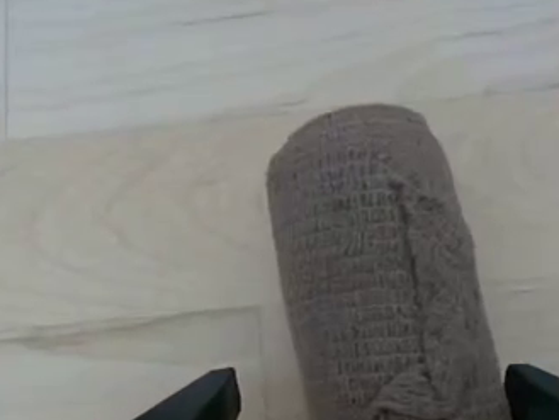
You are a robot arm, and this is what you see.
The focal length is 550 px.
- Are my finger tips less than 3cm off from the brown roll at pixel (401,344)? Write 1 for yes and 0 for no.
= 1
